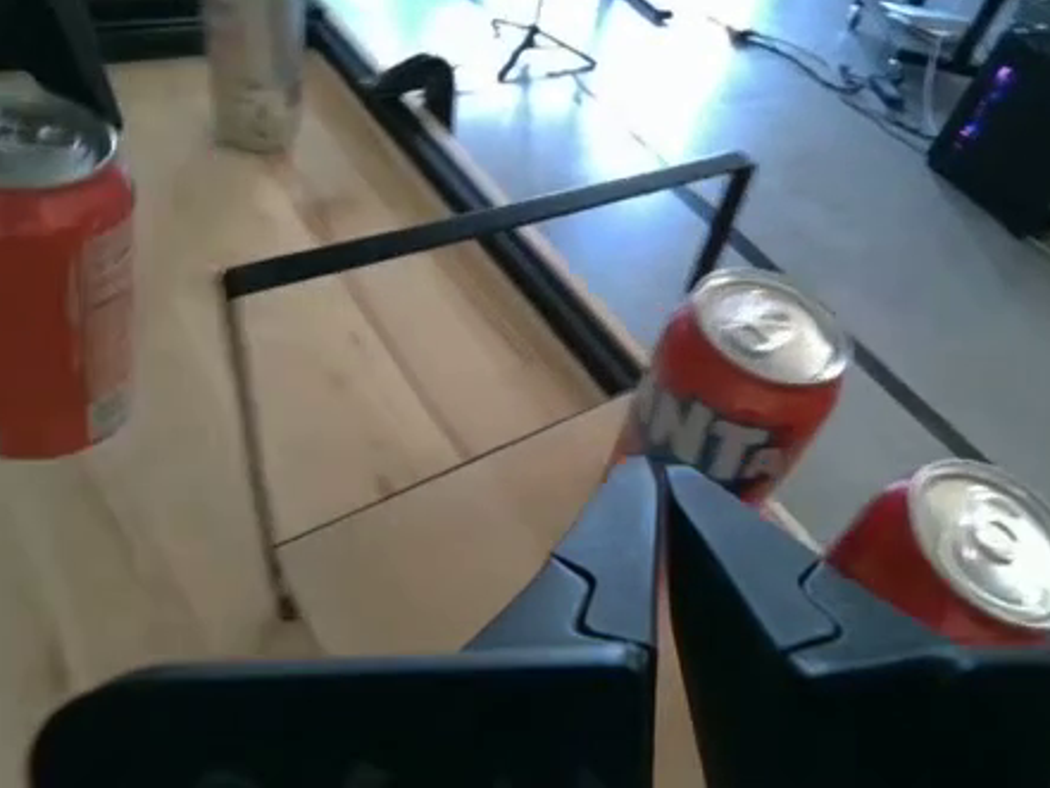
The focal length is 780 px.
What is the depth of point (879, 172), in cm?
270.6
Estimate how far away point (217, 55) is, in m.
0.476
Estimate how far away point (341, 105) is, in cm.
58.9
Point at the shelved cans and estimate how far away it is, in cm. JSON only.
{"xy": [744, 396], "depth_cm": 24.5}
